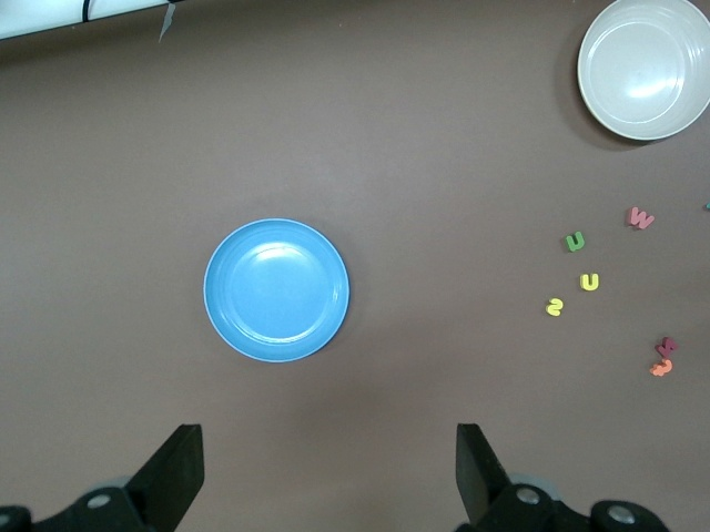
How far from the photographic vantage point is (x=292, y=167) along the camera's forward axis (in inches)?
23.67

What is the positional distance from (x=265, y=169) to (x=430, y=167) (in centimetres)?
23.2

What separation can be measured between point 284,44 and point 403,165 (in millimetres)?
233

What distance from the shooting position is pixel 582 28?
0.600 metres

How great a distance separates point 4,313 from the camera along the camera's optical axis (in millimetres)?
603

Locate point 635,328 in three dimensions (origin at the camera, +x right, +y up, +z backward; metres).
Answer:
(0.410, -0.085, -0.631)

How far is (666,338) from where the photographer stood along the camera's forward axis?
63.2cm

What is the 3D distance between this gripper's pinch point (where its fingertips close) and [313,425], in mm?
493

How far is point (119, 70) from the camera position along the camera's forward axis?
58.6 cm

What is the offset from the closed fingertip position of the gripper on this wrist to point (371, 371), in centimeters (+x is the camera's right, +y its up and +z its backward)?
(2.9, -8.4, -45.9)

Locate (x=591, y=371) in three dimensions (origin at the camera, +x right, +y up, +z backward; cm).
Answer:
(34.6, -15.0, -63.3)

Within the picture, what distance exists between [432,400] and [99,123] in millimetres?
612

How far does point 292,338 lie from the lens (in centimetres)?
60.8

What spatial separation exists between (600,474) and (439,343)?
1.058 feet

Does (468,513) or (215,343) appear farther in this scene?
(215,343)

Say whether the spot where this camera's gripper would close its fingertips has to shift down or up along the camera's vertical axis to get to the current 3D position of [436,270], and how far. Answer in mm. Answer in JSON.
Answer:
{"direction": "up", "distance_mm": 62}

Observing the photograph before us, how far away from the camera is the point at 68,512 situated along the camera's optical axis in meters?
0.100

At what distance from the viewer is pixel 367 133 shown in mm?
601

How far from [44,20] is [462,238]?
0.647m

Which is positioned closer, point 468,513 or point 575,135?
point 468,513

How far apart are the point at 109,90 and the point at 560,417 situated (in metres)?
0.798

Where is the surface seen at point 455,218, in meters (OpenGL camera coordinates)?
(0.138, 0.074, -0.612)

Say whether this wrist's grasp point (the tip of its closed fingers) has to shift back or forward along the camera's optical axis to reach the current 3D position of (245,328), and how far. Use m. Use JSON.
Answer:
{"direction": "forward", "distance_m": 0.441}

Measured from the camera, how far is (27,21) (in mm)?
581
